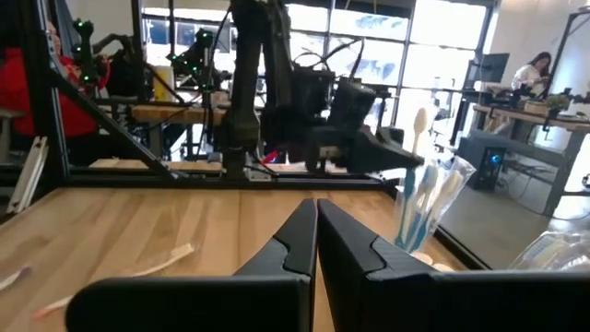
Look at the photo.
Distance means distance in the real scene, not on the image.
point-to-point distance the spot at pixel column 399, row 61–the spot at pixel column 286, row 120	4.66 m
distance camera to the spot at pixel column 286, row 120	0.47 m
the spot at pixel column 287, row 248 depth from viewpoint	0.07 m
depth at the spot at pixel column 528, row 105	3.07 m
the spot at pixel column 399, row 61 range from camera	4.56 m
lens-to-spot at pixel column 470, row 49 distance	4.42 m
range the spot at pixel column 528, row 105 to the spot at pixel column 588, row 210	1.12 m
